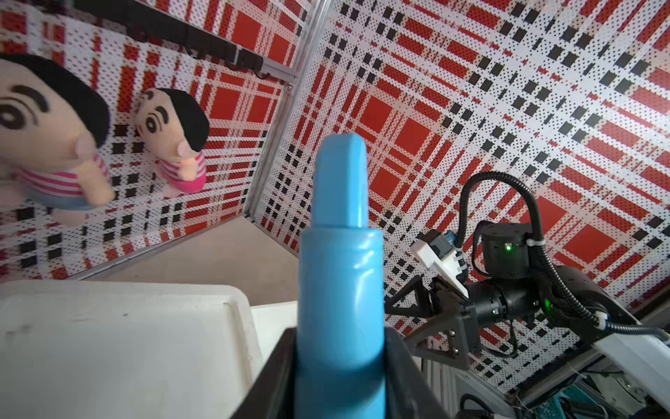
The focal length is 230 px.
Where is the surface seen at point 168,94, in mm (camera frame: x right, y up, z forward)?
(-271, 168, 374)

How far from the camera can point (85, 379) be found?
7.01 inches

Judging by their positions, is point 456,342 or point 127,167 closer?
point 456,342

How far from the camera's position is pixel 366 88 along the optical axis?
0.645m

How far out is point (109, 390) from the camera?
0.179m

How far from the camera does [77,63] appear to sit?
311 mm

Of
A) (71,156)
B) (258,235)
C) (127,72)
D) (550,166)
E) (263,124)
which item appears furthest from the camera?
(258,235)

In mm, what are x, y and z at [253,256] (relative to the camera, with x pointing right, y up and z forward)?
(-252, -137, 694)

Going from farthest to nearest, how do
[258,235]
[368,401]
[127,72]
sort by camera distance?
[258,235]
[127,72]
[368,401]

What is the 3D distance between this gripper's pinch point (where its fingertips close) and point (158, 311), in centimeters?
23.3

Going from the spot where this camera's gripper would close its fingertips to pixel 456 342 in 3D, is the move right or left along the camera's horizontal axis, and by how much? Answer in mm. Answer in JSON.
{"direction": "right", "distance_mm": 142}

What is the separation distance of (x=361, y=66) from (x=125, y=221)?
2.186 feet

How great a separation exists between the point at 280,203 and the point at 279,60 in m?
0.417

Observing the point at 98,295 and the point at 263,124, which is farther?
the point at 263,124

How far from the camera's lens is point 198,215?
0.691 metres

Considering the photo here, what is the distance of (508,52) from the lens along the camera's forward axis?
518 millimetres

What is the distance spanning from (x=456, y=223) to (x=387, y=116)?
1.088ft

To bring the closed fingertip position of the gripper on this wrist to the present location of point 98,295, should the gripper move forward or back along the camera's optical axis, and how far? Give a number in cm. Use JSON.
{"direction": "forward", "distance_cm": 11.4}

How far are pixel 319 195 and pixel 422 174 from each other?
61.2 cm

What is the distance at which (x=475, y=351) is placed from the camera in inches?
11.31

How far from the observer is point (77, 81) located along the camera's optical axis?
0.257 metres

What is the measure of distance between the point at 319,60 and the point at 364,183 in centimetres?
69.6

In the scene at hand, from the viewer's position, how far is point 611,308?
0.281 m

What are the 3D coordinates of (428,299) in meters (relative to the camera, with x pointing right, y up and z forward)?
(0.151, -0.145, 0.396)

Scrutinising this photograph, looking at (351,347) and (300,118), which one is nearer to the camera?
(351,347)

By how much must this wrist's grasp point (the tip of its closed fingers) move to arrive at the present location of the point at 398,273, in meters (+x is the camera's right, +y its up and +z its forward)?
(0.191, -0.148, 0.653)

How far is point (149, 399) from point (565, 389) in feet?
3.260
